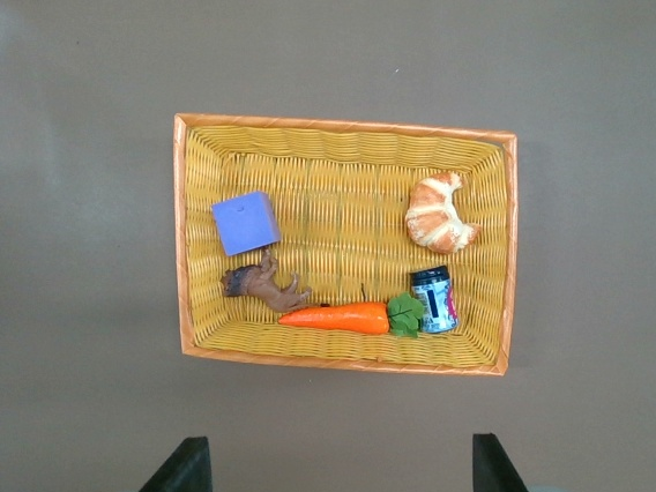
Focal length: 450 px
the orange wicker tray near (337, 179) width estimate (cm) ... 39.4
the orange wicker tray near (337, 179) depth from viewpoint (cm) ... 57.3
